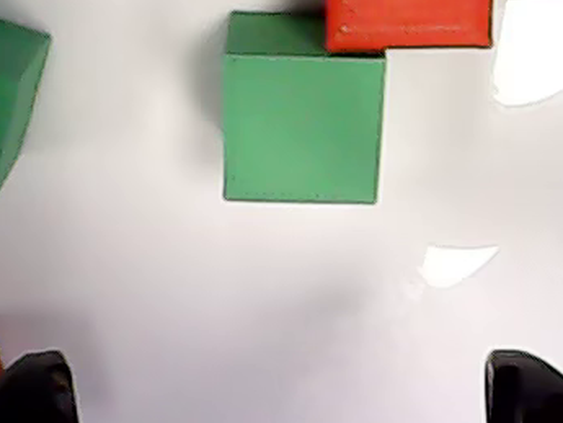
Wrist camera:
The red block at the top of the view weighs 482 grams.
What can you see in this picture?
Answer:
Two green blocks and a red block are on a shiny white surface, with dark gripper fingertips at the lower corners.
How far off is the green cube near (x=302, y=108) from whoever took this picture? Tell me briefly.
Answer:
It's 117 mm away.
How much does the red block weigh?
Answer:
The red block weighs 482 grams.
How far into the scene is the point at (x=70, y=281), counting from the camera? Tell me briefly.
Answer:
Estimated at 149 mm.
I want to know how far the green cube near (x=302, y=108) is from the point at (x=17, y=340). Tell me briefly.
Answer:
Straight line: 72 mm.
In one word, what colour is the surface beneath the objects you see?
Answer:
White
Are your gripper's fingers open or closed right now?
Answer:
Open, spread apart
